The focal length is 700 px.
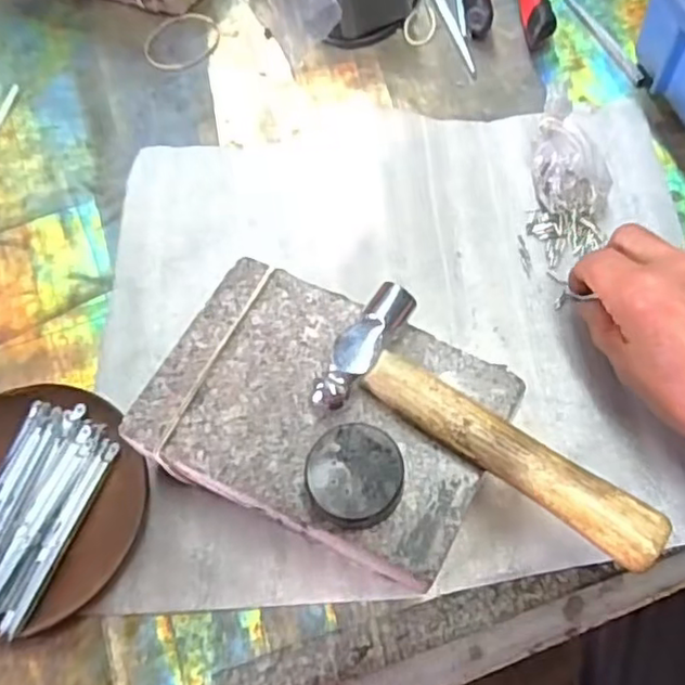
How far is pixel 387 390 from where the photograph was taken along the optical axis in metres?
0.291

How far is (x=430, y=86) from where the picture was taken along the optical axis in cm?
45.2

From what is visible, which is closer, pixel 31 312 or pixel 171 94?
pixel 31 312

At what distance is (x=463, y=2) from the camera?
46.8 centimetres

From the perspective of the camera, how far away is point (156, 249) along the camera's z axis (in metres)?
0.407

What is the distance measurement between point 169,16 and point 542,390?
0.357 m

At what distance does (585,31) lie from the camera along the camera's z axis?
46.0 cm

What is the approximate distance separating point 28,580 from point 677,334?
30.8cm

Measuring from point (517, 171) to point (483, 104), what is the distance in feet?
0.192

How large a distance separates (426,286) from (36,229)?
23.2cm

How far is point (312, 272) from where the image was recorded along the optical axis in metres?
0.394

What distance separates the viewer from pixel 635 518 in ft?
0.857

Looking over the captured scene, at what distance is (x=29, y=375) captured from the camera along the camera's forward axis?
39.1cm

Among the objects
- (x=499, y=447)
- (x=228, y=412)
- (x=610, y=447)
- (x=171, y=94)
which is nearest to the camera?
(x=499, y=447)

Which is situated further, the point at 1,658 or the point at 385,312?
the point at 1,658

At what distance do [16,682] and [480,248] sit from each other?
1.026 ft

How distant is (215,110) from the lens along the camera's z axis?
17.91 inches

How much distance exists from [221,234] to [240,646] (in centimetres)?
22.0

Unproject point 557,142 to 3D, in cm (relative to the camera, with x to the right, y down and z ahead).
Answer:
(12.6, -11.7, 39.8)

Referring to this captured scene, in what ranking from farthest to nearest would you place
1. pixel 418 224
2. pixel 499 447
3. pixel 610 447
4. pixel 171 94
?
pixel 171 94, pixel 418 224, pixel 610 447, pixel 499 447

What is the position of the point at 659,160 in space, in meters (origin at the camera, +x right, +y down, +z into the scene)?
(0.196, -0.112, 0.414)

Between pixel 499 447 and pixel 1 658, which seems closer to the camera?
pixel 499 447

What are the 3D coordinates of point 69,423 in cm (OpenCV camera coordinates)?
(-13.4, 4.0, 36.3)
